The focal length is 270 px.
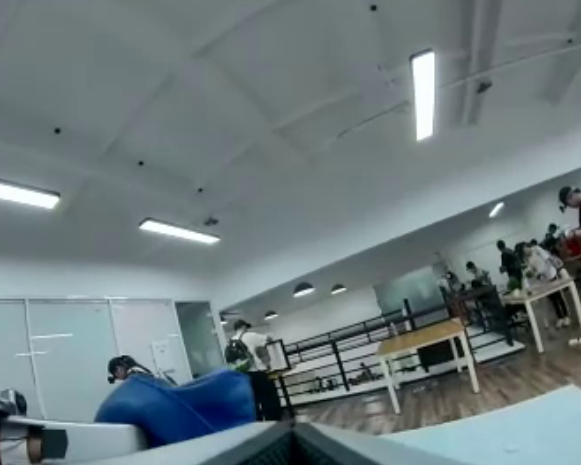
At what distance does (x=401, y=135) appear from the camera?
3862 mm

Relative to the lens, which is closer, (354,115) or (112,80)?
(112,80)

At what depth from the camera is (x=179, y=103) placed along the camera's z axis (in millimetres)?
2664

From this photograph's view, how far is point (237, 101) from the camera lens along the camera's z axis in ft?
9.53

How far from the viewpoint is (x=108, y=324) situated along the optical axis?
2.94m

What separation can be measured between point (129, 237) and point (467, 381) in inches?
202.46

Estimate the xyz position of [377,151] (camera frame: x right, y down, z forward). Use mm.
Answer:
(1346, -1312, 4138)

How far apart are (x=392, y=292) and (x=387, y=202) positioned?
2771 millimetres

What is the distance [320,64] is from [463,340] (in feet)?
10.64

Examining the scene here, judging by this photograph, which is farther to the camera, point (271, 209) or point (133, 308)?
point (271, 209)

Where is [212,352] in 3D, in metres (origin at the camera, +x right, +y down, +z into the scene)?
(-1.417, 2.108, 4.322)

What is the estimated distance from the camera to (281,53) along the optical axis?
253.2 cm

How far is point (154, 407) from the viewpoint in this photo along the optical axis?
164 mm

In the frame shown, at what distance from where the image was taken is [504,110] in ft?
11.64

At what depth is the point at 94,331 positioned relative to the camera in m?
2.73

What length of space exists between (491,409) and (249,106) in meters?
3.92

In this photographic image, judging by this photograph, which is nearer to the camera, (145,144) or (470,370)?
(470,370)

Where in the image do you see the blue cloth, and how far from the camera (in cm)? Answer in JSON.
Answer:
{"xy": [179, 404], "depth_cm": 17.5}
